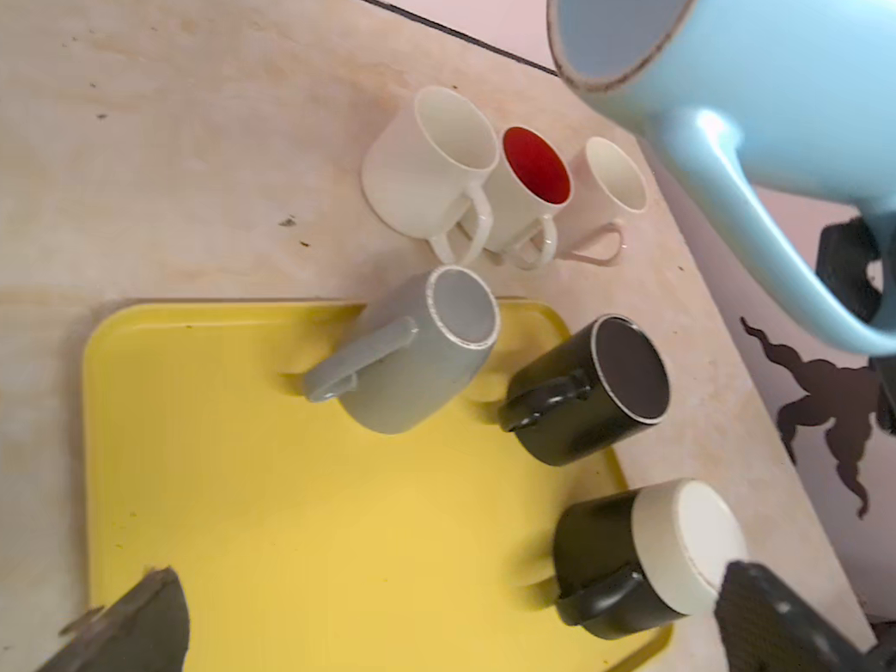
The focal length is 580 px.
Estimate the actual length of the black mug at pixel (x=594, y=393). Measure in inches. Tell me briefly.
Around 4.7 inches, longest side.
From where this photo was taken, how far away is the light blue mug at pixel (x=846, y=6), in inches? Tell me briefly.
The camera is 4.1 inches from the light blue mug at pixel (x=846, y=6).
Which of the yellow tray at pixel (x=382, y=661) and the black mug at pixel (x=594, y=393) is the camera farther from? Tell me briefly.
I'd go with the black mug.
